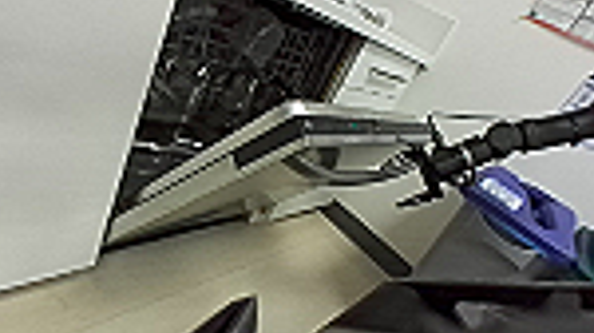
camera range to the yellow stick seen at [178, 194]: not in the image
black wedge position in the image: [231, 323]
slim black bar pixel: [370, 239]
